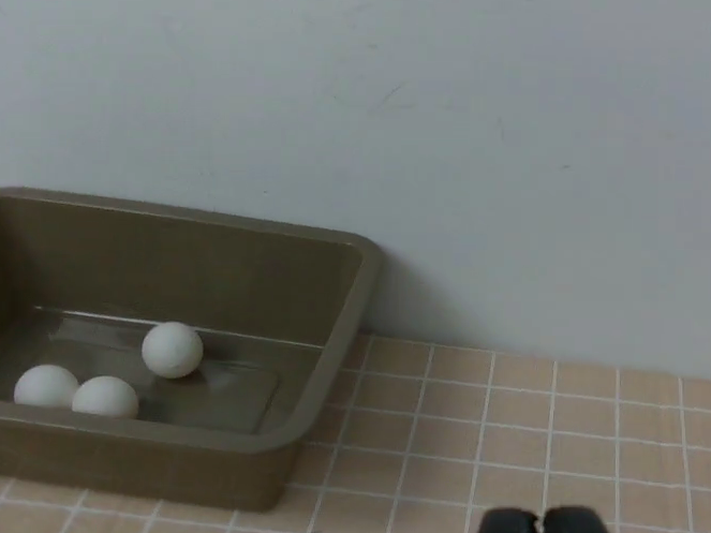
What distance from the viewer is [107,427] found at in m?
0.560

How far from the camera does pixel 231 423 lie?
2.240 feet

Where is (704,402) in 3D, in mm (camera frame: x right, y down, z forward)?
(255, 100, 685)

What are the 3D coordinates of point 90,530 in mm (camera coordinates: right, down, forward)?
(-157, 159, 611)

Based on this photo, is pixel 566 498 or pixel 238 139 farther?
pixel 238 139

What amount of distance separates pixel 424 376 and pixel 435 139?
178 mm

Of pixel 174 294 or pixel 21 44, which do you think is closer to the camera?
pixel 21 44

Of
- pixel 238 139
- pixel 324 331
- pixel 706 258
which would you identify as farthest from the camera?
pixel 324 331

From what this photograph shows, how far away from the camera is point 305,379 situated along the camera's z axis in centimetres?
71.8

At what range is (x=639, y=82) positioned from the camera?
593 mm

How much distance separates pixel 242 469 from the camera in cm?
57.3

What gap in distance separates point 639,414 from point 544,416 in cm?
7.0

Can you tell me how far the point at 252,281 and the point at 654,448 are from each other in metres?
0.315

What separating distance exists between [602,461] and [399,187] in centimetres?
23.6

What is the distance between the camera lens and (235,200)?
0.727 m

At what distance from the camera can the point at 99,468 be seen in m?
0.610

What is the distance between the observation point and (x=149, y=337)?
717mm

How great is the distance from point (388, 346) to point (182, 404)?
0.510 ft

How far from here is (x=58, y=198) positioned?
29.25 inches

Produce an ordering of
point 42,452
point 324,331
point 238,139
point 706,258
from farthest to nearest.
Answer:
point 324,331 > point 238,139 > point 706,258 > point 42,452

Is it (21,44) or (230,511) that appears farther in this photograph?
(21,44)

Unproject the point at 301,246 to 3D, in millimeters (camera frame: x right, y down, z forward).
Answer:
(-37, -14, 709)

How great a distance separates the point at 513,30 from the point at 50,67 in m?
0.315
